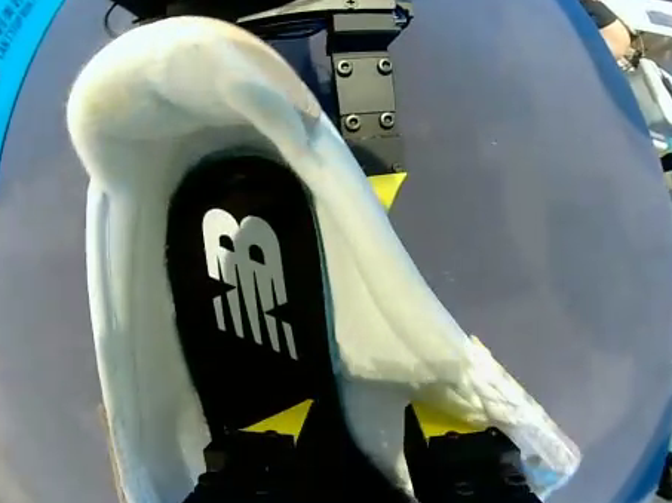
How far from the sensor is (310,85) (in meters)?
0.166

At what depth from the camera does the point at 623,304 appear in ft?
0.526

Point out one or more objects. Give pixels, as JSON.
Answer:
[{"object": "black insole", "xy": [249, 290]}, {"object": "shoe", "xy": [380, 321]}]

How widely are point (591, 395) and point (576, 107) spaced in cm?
22.4

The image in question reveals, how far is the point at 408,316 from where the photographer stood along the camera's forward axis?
85 millimetres

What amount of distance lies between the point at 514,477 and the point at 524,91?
23.1cm

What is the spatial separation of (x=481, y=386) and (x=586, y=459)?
201mm

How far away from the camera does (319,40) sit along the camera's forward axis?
171 millimetres

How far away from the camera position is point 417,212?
0.526ft

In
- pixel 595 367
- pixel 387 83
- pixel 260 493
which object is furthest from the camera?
pixel 595 367

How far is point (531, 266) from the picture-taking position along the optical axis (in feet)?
0.525

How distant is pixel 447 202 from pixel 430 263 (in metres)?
0.035

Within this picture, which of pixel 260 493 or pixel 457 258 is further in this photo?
pixel 457 258

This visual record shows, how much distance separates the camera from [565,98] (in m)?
0.178

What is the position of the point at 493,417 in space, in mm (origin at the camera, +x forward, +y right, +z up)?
(81, 50, -52)

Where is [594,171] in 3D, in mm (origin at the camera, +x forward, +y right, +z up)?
(171, 190, 67)

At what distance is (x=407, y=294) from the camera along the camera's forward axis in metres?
0.084

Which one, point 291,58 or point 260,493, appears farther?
point 291,58
